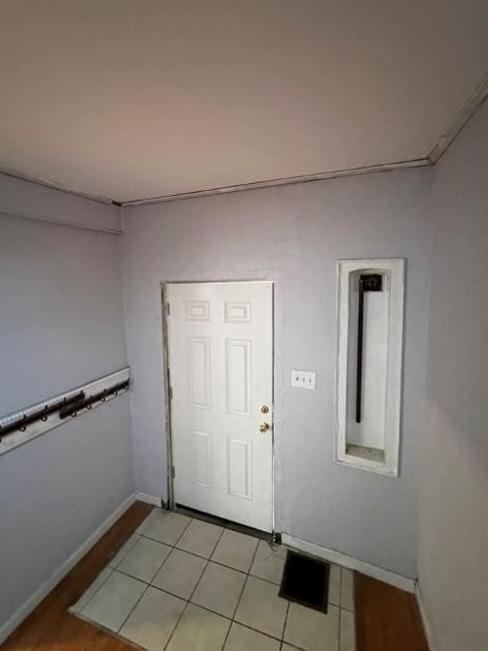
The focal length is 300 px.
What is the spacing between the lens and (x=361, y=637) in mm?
1738

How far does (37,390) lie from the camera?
180 centimetres

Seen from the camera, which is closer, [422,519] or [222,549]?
[422,519]

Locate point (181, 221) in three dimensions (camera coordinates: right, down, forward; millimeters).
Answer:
(-459, -763, 2156)

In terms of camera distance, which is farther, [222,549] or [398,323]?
[222,549]

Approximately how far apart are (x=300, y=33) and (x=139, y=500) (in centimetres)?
316

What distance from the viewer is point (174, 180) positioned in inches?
69.8

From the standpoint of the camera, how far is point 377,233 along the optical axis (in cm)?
176

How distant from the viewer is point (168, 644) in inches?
66.0

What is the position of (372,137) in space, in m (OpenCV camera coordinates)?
(0.57, -0.83, 1.33)

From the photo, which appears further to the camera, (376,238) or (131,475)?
(131,475)

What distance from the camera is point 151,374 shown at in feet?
8.10

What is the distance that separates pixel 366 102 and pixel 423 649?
99.5 inches

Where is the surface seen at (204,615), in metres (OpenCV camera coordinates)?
(-0.23, 1.64, 1.82)

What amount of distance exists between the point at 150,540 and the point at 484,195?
9.27ft

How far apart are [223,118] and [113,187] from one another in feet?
3.60

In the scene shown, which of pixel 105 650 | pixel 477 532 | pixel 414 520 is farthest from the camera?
pixel 414 520

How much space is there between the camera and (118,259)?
2363 mm

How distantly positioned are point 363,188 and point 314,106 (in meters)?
0.82

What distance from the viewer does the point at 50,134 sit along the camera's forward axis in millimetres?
1158

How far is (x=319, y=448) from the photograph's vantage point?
2077 mm

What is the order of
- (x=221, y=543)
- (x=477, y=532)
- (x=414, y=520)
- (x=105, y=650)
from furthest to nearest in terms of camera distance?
1. (x=221, y=543)
2. (x=414, y=520)
3. (x=105, y=650)
4. (x=477, y=532)

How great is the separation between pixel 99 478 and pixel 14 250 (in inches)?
67.8
